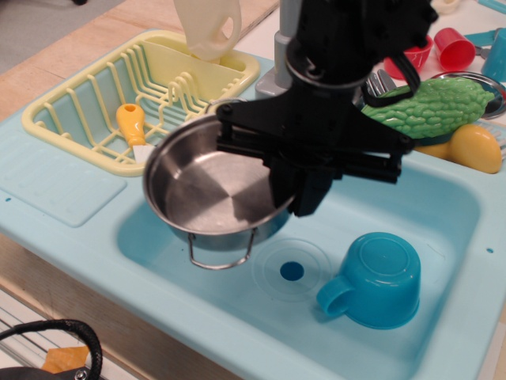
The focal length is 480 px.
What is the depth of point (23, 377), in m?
0.261
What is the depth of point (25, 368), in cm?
26.5
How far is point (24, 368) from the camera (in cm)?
26.5
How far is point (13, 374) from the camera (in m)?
0.263
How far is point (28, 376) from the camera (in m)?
0.261
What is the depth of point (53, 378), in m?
0.260
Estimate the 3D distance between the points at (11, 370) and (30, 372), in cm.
1.1
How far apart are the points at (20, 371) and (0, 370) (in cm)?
1.2
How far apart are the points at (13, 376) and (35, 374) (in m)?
0.012
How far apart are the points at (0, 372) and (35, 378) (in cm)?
2.1
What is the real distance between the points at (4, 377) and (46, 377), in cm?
2.3
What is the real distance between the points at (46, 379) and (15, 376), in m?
0.018
